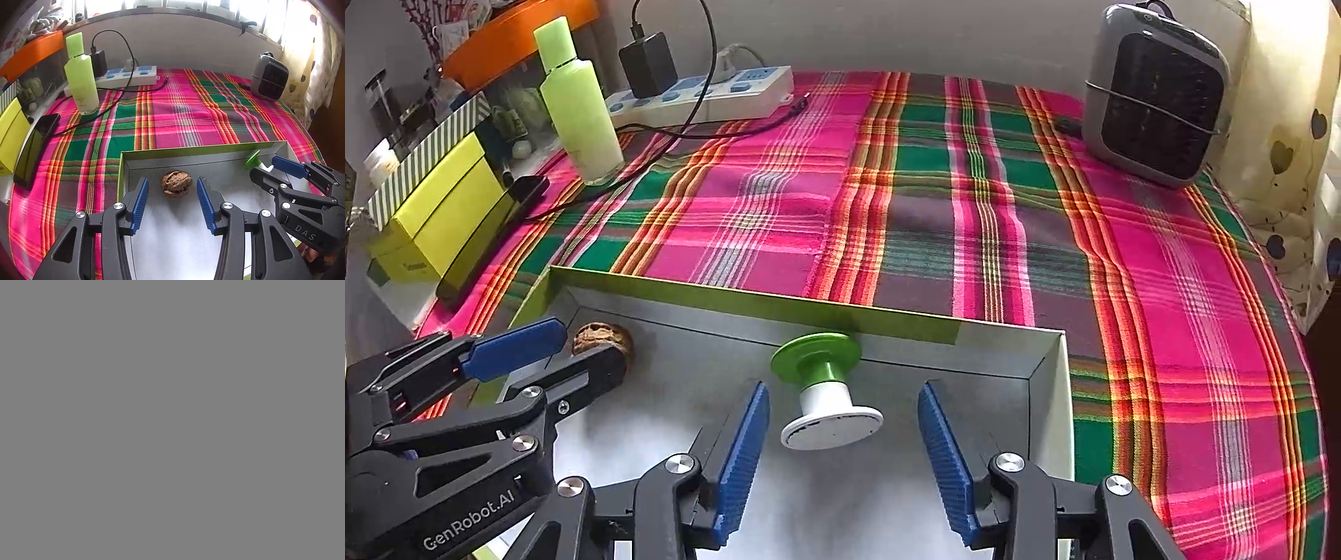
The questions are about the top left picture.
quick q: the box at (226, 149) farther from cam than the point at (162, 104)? no
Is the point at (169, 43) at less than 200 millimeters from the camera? no
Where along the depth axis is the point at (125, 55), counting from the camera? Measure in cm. 36 centimeters
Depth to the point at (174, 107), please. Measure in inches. 9 inches
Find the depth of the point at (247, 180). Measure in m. 0.15 meters
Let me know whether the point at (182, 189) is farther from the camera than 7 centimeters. yes
